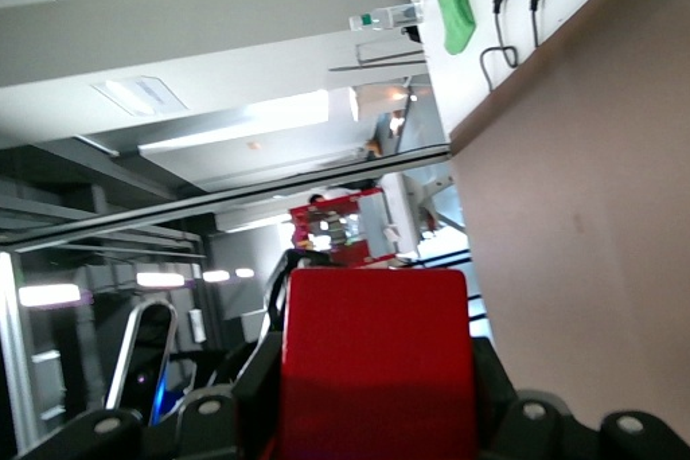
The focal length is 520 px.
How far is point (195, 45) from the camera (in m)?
2.62
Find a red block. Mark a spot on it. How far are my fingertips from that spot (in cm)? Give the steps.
Where the fingertips would meet: at (383, 362), depth ≈ 16.4 cm
Red block: at (377, 385), depth ≈ 13.7 cm
Ahead = object depth − fingertip depth = 13.7 − 16.4 = -2.7 cm
Right of the fingertips ≈ 0.0 cm
Down from the fingertips ≈ -0.4 cm
Total distance = √(ahead² + right² + down²) = √((-2.7)² + 0.0² + (-0.4)²) = 2.7 cm
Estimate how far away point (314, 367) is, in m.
0.14
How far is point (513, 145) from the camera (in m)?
1.02
